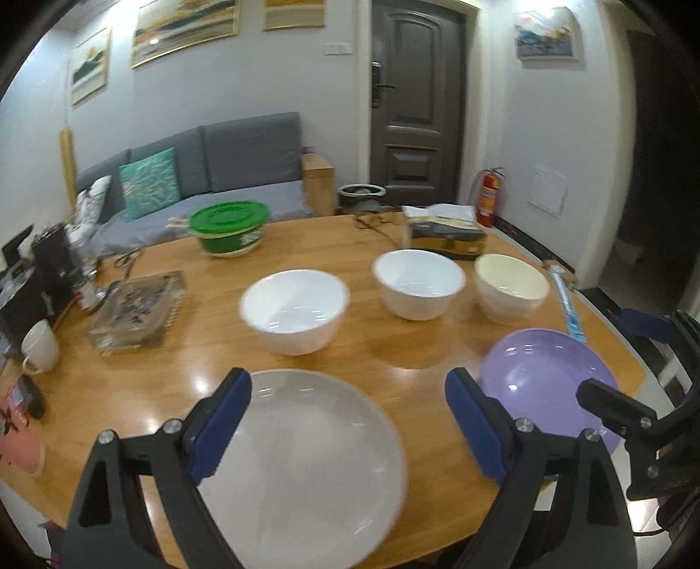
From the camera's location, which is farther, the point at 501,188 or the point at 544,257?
the point at 501,188

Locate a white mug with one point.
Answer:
(39, 350)

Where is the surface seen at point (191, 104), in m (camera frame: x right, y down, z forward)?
(-1.009, -1.227, 1.167)

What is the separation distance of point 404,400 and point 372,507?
0.380 feet

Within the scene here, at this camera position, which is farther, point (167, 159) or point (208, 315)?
point (167, 159)

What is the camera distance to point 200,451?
0.065 m

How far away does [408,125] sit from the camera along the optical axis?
175.5cm

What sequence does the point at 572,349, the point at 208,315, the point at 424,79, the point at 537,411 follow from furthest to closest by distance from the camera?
1. the point at 424,79
2. the point at 208,315
3. the point at 572,349
4. the point at 537,411

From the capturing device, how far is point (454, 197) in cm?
220.9

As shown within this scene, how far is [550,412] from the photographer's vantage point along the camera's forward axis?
0.689 ft

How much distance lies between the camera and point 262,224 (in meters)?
0.507

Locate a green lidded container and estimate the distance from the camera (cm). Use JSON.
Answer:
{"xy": [228, 231], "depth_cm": 44.5}

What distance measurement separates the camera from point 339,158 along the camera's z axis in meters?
1.651

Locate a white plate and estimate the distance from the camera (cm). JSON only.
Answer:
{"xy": [302, 455], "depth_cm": 20.1}

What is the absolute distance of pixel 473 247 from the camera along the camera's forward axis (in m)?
0.466

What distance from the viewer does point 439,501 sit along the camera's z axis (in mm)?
163

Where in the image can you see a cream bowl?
(509, 293)

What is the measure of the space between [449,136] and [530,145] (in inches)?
28.58

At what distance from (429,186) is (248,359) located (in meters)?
2.232

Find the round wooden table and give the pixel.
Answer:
(210, 385)

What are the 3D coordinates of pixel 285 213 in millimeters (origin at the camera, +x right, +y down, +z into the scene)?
(-261, -342, 1054)

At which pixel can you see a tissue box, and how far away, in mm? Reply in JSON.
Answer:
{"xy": [446, 233], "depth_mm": 458}

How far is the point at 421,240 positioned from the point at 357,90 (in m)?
1.553
